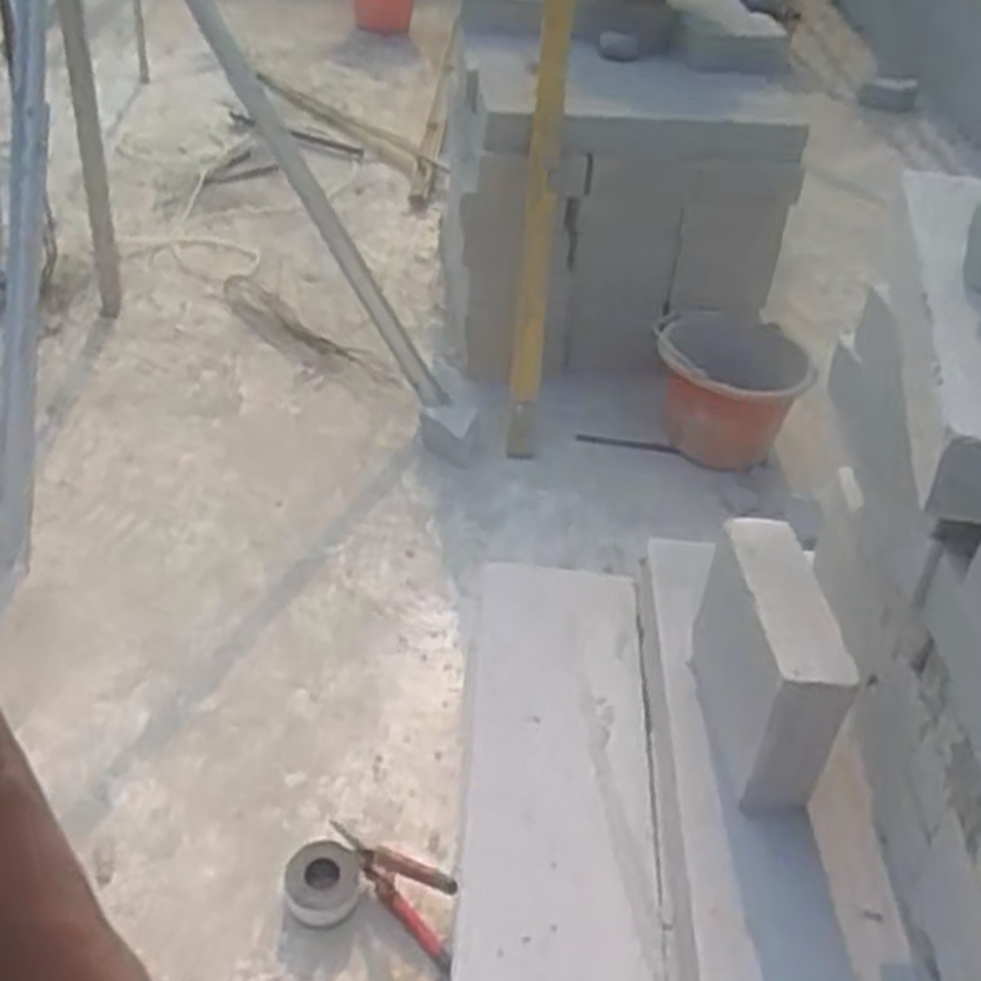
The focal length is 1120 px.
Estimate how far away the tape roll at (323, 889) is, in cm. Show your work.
Endpoints: (323, 838), (323, 929)
Physical size ≈ 10.7 cm
Size in the image = 929 − 838 = 91 px
Distance from the camera = focal length × physical size ÷ size in the image = 1120 × 10.7 ÷ 91 = 131.7 cm
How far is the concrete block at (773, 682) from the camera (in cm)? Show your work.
Endpoints: (727, 520), (805, 803)
Physical size ≈ 30.1 cm
Size in the image = √((805 − 727)² + (803 − 520)²) = 294 px
Distance from the camera = focal length × physical size ÷ size in the image = 1120 × 30.1 ÷ 294 = 114.7 cm
